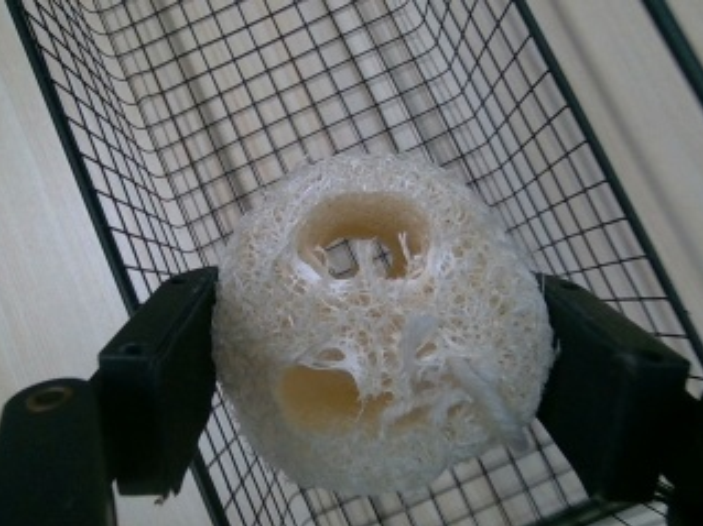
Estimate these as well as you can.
The point at (360, 315) is how far from the camera in mm? Roughly is fine. Answer in JSON.
Answer:
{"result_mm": 71}
If I'm looking through this camera, how far away is the point at (3, 282) in mm? Roughly is fine. Answer in JSON.
Answer:
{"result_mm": 217}
Give me the depth of the point at (635, 27). (in mm) Roughly is fine. Answer in JSON.
Answer:
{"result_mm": 228}
From the point at (369, 29), how far is the point at (635, 23) in mm? Roughly is fine. Answer in JSON.
Answer:
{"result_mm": 122}
What depth would a depth sensor at the camera report for the point at (124, 445) in mm? Roughly is fine. Answer in JSON.
Answer:
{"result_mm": 65}
How far does the point at (635, 23) lie from the point of view of this shot in mm? Roughly is fine. Answer in JSON.
Answer:
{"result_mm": 228}
